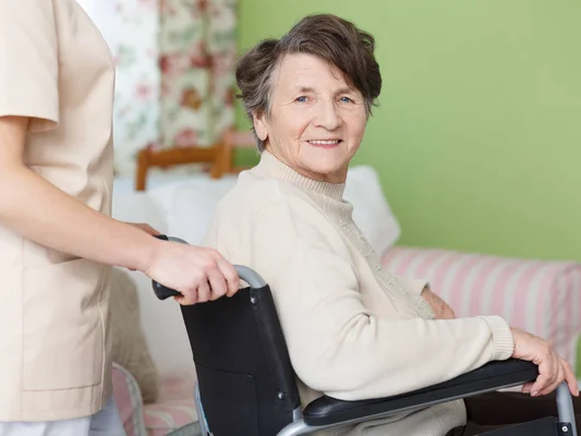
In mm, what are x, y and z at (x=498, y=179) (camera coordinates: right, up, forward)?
(789, 147, 3547)

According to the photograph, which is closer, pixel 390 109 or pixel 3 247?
pixel 3 247

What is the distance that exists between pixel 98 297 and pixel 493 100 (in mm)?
2560

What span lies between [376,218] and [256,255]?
1.54m

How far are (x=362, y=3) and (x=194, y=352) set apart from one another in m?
2.74

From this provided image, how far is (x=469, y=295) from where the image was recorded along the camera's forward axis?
263 cm

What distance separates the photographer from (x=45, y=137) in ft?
3.85

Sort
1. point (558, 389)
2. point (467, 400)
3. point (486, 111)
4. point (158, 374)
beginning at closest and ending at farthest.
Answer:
point (558, 389), point (467, 400), point (158, 374), point (486, 111)

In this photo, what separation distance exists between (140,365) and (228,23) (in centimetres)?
234

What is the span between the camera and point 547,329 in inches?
98.2

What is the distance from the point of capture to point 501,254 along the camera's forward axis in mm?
3580

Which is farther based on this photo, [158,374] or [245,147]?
[245,147]

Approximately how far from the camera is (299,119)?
1488mm

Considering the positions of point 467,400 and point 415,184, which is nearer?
point 467,400

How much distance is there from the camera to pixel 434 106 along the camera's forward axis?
145 inches

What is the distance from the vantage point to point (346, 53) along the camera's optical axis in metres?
1.48

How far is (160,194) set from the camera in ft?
8.60

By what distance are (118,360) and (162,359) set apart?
1.01 feet

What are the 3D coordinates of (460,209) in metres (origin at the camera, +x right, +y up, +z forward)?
(0.66, 0.03, 3.66)

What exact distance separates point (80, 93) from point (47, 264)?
226 millimetres

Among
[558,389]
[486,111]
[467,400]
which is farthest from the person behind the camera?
[486,111]

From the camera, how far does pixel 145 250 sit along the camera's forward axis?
44.0 inches

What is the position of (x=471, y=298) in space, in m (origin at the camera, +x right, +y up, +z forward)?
(0.51, -0.22, 2.62)
